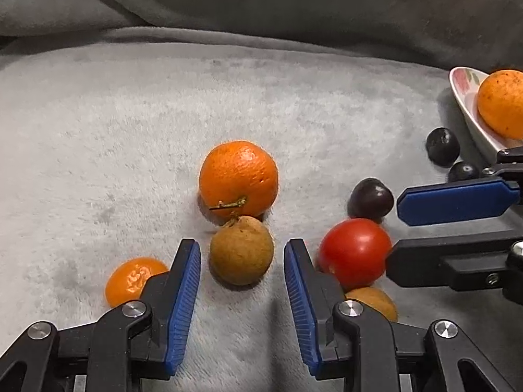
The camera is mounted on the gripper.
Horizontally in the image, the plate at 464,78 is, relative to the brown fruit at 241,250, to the right.
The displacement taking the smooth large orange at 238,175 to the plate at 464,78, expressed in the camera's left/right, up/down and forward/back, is 220mm to the right, 90mm up and 118mm forward.
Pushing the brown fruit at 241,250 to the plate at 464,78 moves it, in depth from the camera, farther
